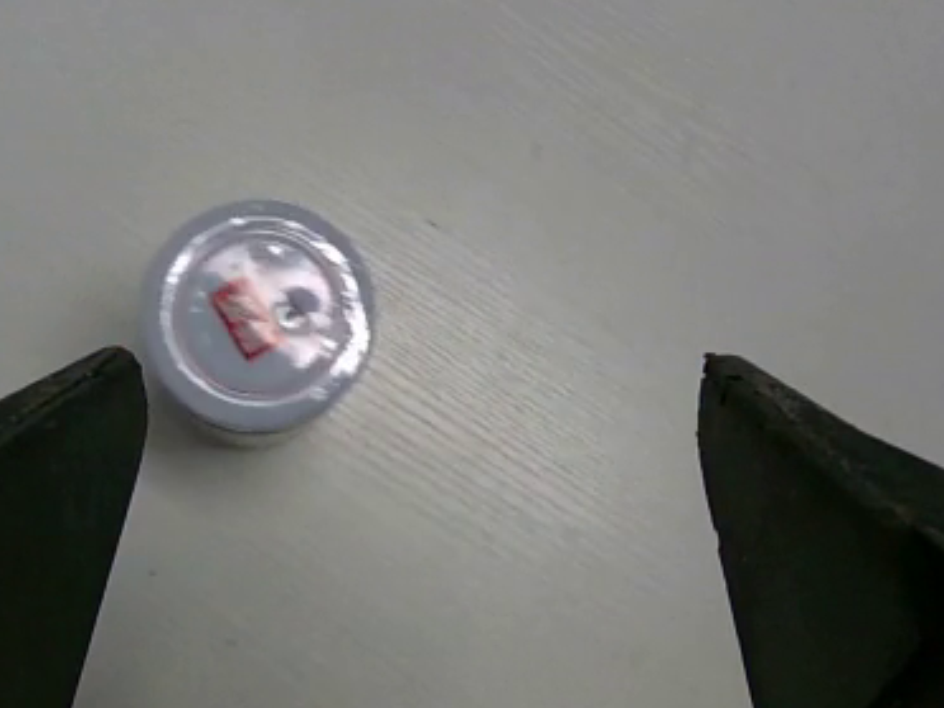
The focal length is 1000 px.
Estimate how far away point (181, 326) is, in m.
0.253
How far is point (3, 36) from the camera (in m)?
0.355
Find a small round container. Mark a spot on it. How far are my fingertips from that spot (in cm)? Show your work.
Where the fingertips would meet: at (417, 373), depth ~ 14.9 cm
Small round container: at (260, 303), depth ~ 25.8 cm
Forward = object depth - fingertip depth = 25.8 - 14.9 = 10.9 cm
Right of the fingertips ~ -4.5 cm
Down from the fingertips ~ -0.6 cm
Distance = sqrt(forward**2 + right**2 + down**2) = sqrt(10.9**2 + (-4.5)**2 + (-0.6)**2) = 11.8 cm
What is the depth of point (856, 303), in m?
0.404
